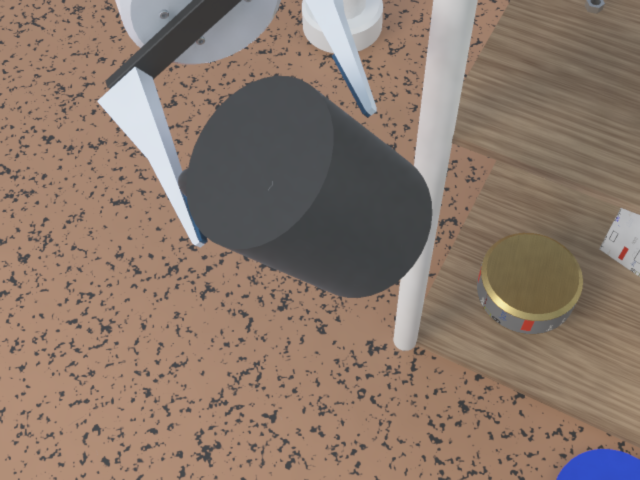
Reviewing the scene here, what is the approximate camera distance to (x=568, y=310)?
66.1 cm

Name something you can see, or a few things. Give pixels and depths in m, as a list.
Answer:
- can (529, 283): 0.670 m

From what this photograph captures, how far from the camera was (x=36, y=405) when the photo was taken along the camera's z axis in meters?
0.671

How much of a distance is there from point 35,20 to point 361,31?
0.374m

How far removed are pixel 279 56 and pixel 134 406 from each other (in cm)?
40.9

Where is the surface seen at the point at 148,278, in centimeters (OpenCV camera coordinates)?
(-15.7, 3.5, 73.1)

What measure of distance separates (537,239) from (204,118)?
0.358 m

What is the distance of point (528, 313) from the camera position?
2.153 ft

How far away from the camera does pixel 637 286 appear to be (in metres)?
0.705

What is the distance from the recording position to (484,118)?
1.479ft

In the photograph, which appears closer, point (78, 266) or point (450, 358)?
point (450, 358)

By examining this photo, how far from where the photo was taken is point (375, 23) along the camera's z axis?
33.44 inches

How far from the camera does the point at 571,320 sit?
69.0 cm

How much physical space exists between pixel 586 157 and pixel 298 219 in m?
0.223

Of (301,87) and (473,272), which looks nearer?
(301,87)

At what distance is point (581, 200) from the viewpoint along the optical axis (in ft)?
2.472

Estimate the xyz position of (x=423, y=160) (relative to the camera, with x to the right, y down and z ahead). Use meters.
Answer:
(0.059, -0.046, 0.459)

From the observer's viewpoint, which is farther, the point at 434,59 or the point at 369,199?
the point at 434,59
